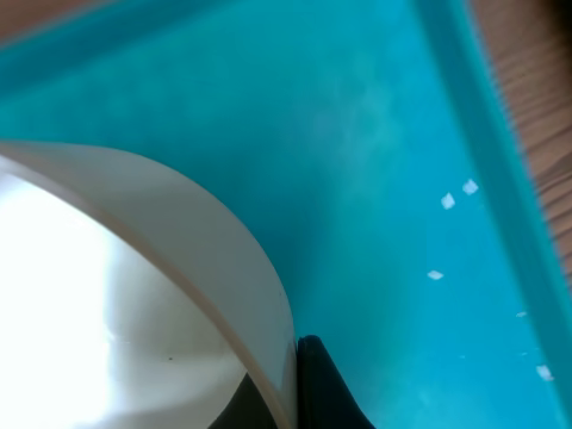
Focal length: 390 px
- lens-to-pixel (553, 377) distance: 18 cm.
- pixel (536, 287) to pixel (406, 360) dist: 7 cm.
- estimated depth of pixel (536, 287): 17 cm.
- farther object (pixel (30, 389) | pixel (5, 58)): Pixel (5, 58).
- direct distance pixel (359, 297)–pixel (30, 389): 13 cm.
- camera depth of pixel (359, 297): 18 cm.
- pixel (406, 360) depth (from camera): 18 cm.
